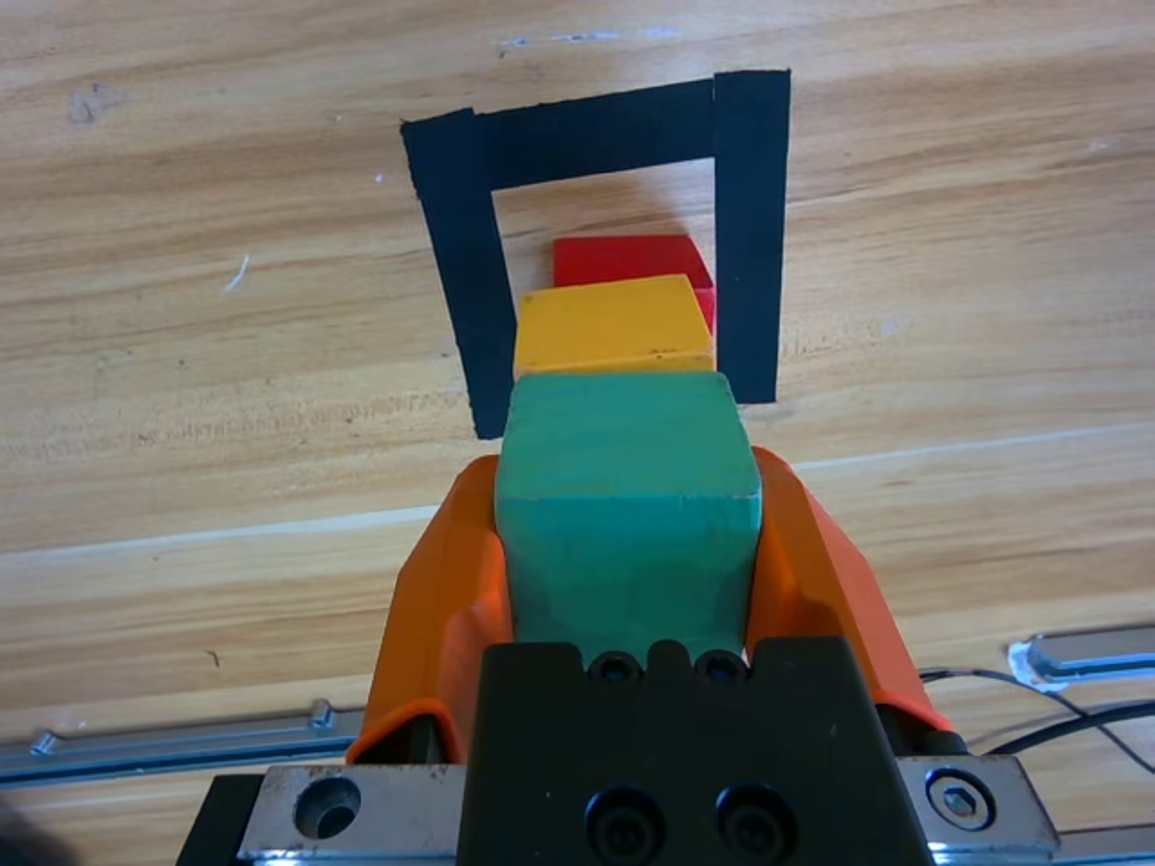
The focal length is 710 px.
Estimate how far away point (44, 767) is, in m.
0.327
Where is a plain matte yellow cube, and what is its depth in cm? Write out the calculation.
Pixel: (627, 325)
Edges: (519, 328), (704, 322)
Size in pixels = sqrt((704 - 519)^2 + (328 - 322)^2) = 185 px
Actual size: about 4.0 cm
Distance = focal length * actual size / size in pixels = 710 * 4.0 / 185 = 15.4 cm
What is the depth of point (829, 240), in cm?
20.8
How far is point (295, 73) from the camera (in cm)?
17.9
